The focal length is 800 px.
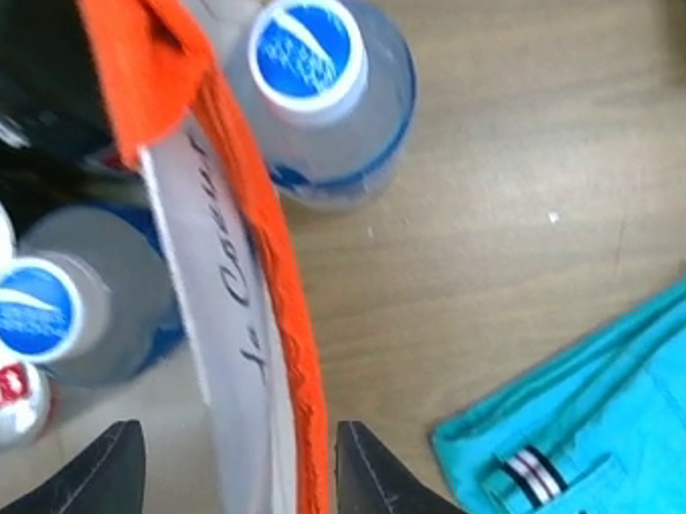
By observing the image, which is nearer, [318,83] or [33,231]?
[318,83]

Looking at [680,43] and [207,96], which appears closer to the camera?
[207,96]

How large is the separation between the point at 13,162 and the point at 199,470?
19.8 cm

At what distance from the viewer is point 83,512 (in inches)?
4.01

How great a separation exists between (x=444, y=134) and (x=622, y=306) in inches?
4.87

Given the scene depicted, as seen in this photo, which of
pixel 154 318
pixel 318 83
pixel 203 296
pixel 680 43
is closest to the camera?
pixel 203 296

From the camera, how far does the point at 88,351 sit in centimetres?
23.4

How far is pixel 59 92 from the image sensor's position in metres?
0.214

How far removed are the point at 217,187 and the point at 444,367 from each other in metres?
0.247

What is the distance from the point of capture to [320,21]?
208 mm

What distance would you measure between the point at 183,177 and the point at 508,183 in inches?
10.59

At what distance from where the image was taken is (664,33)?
408 mm

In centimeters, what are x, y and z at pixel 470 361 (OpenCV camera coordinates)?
(6.5, 5.4, 41.4)

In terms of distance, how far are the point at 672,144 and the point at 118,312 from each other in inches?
11.61

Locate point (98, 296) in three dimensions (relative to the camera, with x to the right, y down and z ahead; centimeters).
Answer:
(-6.9, 1.1, 22.0)

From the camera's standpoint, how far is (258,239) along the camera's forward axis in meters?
0.218

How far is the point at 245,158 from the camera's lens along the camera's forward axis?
0.212 m

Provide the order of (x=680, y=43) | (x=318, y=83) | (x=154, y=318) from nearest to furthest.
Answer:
(x=318, y=83) < (x=154, y=318) < (x=680, y=43)

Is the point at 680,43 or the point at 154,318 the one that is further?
the point at 680,43

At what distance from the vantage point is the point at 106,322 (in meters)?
0.227

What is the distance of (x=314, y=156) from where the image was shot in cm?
24.2

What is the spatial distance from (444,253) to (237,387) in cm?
24.5

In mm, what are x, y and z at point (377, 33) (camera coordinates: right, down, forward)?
(9, -65, 241)
